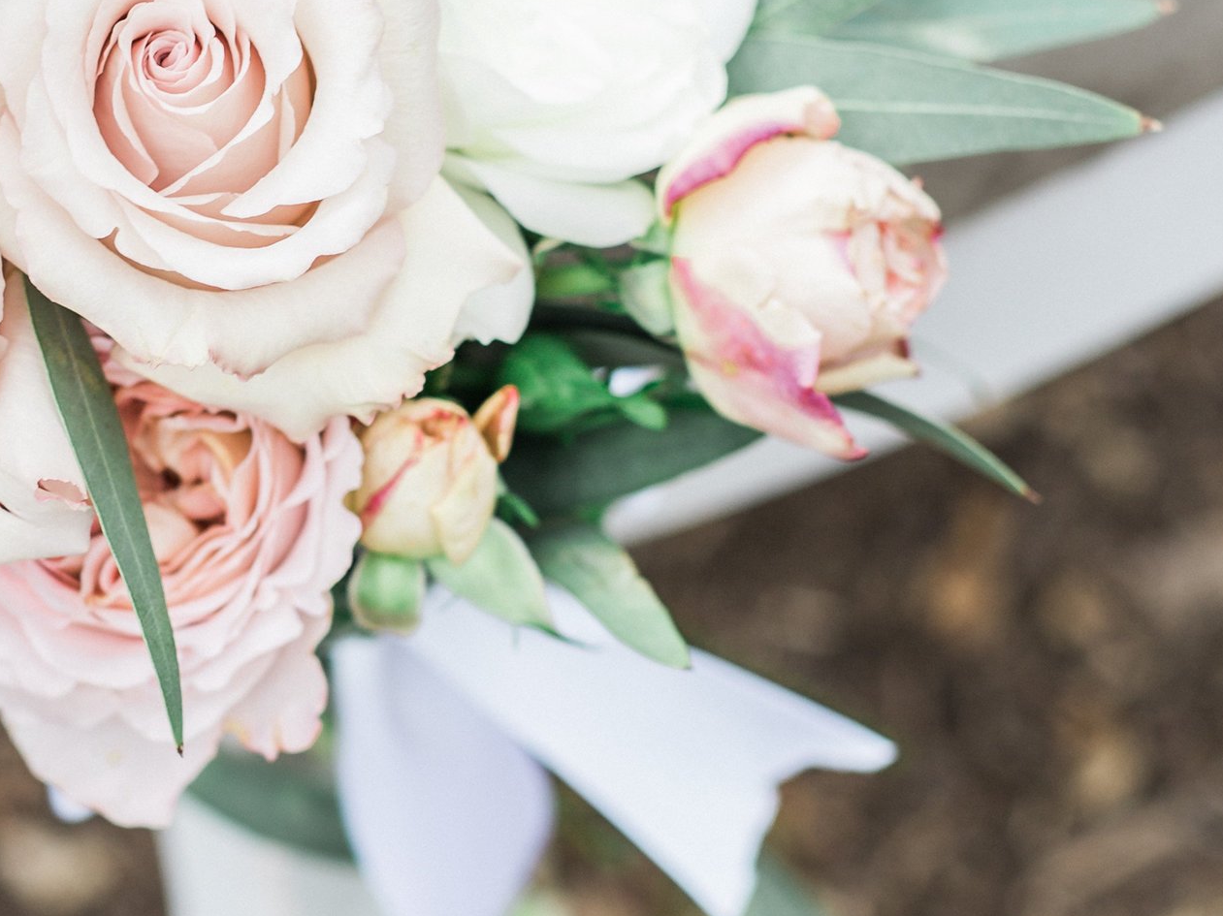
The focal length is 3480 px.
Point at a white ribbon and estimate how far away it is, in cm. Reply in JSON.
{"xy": [579, 722], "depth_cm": 51.6}
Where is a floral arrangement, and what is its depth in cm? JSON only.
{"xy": [310, 86], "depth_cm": 41.6}
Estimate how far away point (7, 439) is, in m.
0.433
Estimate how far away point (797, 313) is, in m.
0.441
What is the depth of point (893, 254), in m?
0.440
